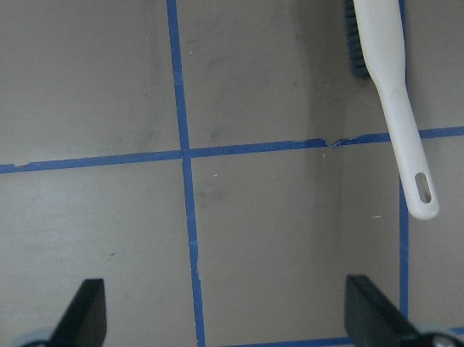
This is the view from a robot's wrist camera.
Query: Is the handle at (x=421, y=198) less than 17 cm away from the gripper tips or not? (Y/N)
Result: N.
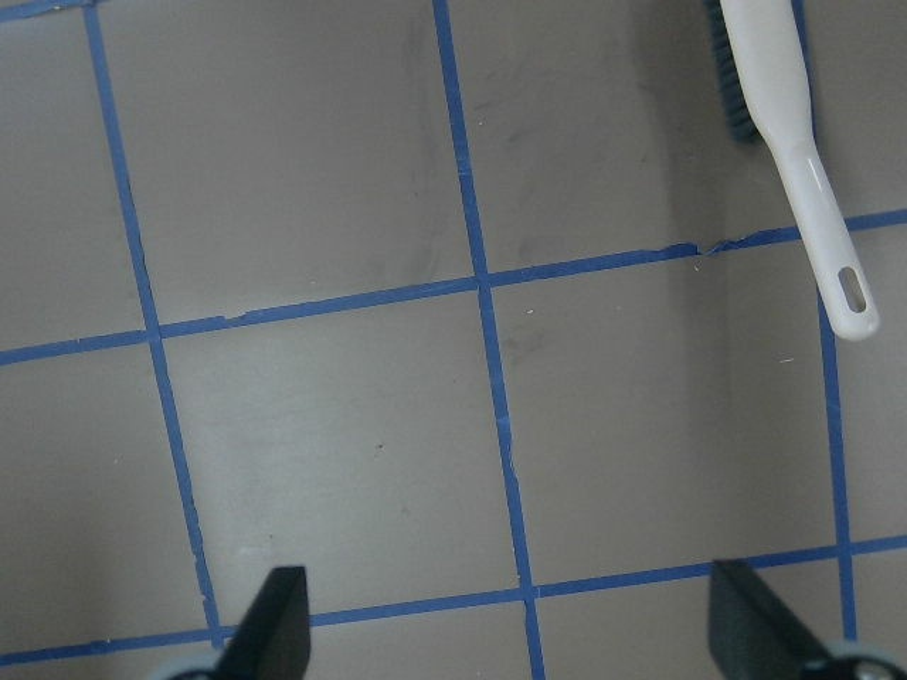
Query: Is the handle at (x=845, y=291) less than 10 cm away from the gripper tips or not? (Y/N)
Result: N.
